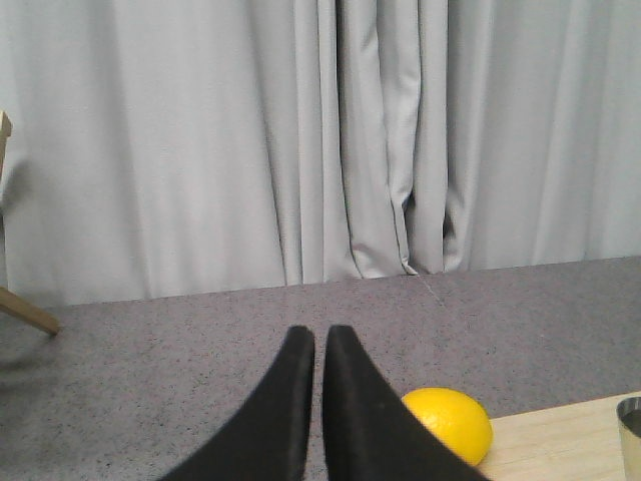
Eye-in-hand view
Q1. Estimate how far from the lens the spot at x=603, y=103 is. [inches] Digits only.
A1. 30.0

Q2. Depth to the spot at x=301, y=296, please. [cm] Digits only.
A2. 71.9

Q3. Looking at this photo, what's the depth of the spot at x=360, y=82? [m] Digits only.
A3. 0.643

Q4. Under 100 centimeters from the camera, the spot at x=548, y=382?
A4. Yes.

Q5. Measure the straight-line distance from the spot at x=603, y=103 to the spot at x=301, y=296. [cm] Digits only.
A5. 54.5

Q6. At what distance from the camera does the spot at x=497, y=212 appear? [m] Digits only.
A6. 0.799

